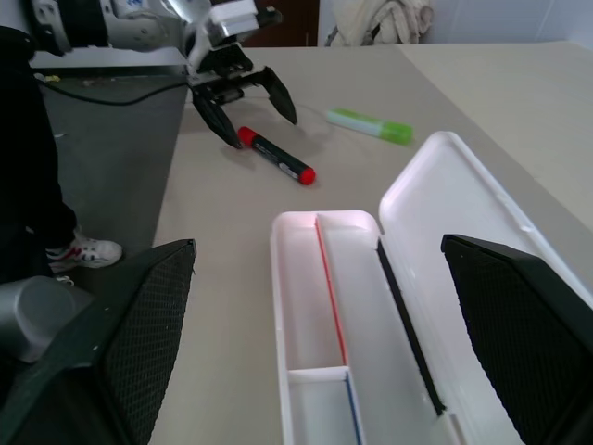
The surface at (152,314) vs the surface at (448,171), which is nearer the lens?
the surface at (152,314)

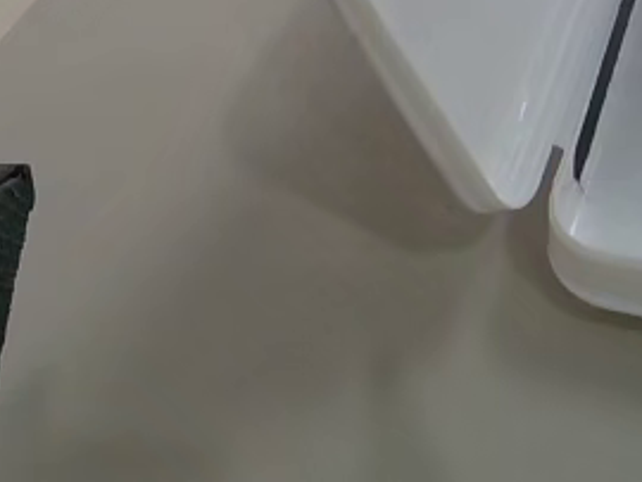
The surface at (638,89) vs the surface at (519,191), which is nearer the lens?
the surface at (519,191)

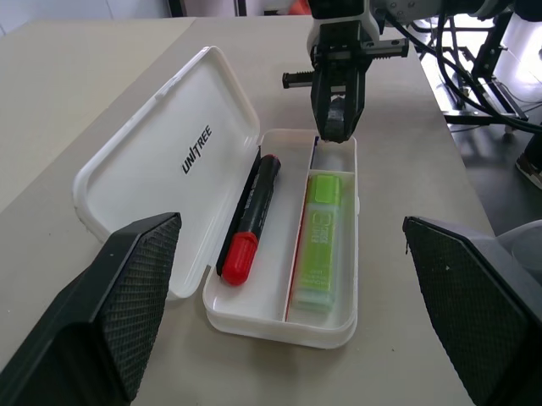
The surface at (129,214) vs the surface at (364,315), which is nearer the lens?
the surface at (129,214)

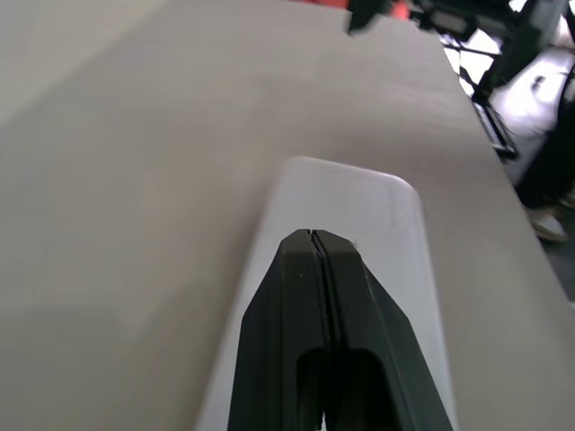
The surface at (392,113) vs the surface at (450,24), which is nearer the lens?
the surface at (450,24)

